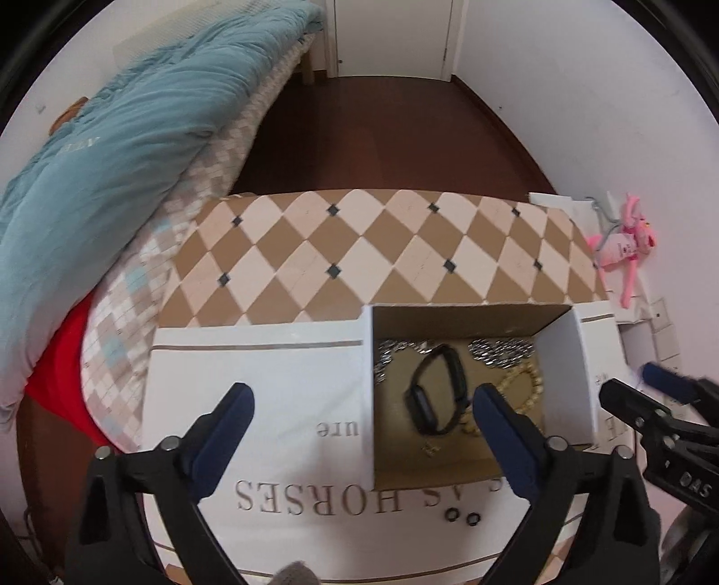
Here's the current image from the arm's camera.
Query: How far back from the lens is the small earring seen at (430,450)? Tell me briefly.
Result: Estimated at 204mm.
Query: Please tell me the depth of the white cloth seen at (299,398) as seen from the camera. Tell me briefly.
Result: Close to 225mm.
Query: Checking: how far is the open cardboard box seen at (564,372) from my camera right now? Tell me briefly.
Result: I'd estimate 190mm.
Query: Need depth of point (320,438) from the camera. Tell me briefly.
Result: About 210mm from the camera.
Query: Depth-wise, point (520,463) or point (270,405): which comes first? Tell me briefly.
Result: Point (520,463) is closer to the camera.
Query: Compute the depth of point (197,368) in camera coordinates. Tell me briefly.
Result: Point (197,368) sits about 233mm away.
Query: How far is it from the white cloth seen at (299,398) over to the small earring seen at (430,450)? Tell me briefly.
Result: About 121mm.
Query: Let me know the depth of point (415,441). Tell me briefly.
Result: Point (415,441) sits about 207mm away.
